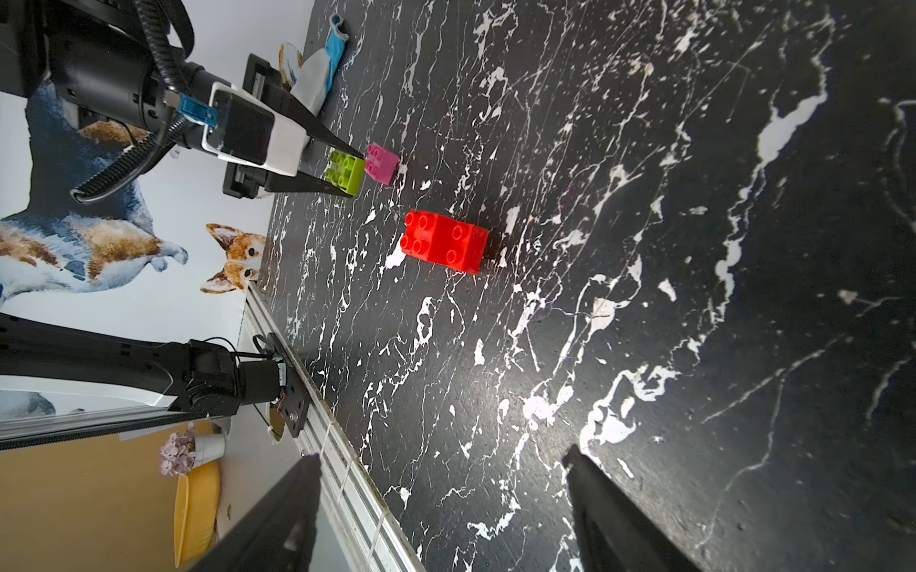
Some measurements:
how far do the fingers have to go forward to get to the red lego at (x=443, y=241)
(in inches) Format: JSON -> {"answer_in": 6.1}
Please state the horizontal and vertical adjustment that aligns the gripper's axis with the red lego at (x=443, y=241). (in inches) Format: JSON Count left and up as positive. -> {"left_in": 0.1, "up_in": 0.6}
